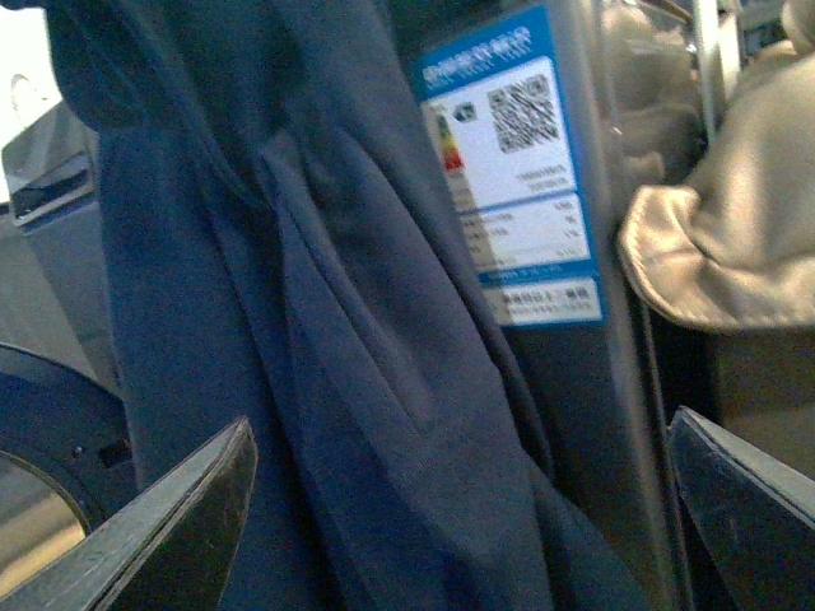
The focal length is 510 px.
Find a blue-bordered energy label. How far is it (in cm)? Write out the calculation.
Position in the image: (517, 177)
Opposite edges: (476, 30), (541, 325)
Apparent span = sqrt((541 - 476)**2 + (325 - 30)**2) = 302 px
Physical span ~ 13.3 cm
Depth = focal length * physical span / apparent span = 510 * 13.3 / 302 = 22.5 cm
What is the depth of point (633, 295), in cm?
22.6
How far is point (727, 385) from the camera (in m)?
0.246
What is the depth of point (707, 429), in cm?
8.8
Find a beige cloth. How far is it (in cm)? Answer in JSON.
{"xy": [725, 229], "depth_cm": 19.9}
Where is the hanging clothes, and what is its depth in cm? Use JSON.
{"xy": [345, 383], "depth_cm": 15.7}
